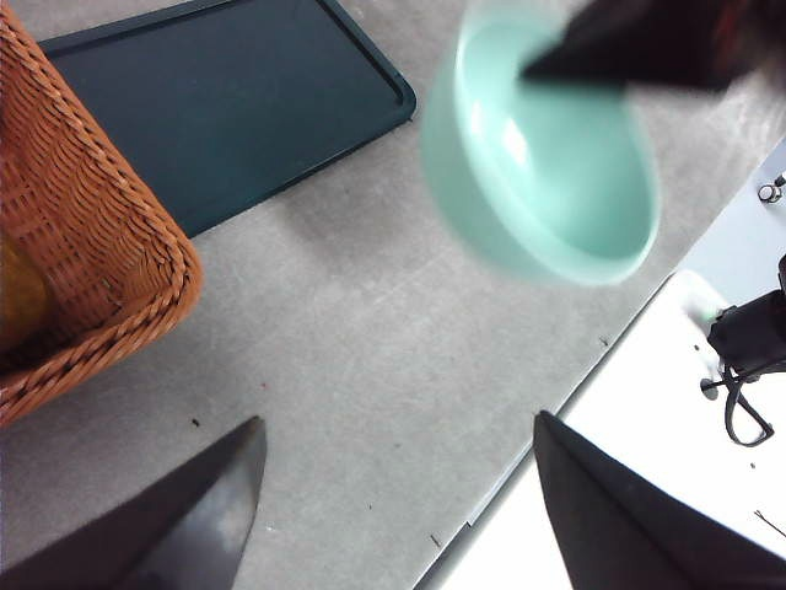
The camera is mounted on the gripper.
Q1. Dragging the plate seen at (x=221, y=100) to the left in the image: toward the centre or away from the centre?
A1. Away from the centre

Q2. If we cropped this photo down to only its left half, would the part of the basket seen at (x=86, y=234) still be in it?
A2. Yes

